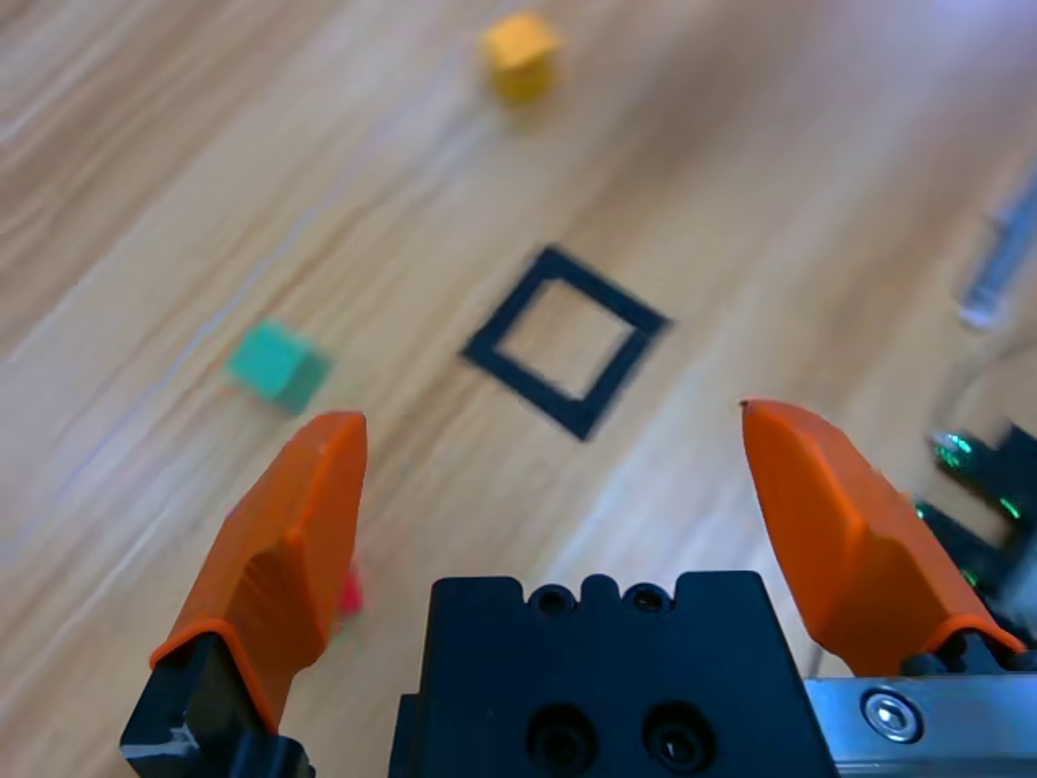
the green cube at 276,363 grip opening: 5.3 cm
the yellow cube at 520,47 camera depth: 43.9 cm
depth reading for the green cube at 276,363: 38.5 cm
